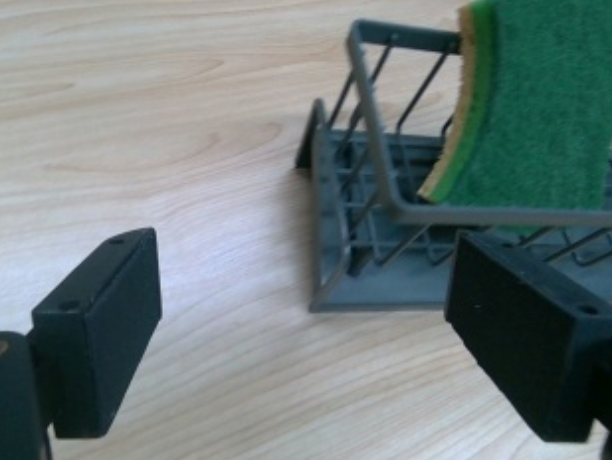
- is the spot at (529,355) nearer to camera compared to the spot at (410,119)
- yes
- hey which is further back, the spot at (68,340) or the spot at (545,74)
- the spot at (545,74)
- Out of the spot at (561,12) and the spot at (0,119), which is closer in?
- the spot at (561,12)
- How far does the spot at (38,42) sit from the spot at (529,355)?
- 0.313 m
